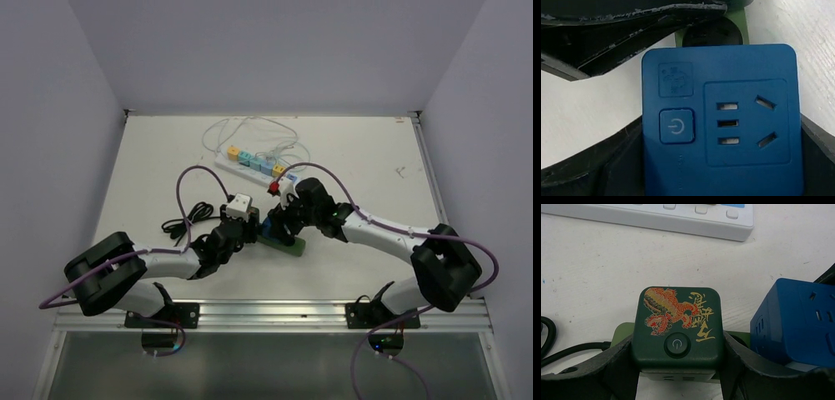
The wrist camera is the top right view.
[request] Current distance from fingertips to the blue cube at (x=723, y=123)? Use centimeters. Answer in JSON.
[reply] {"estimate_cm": 3.6}
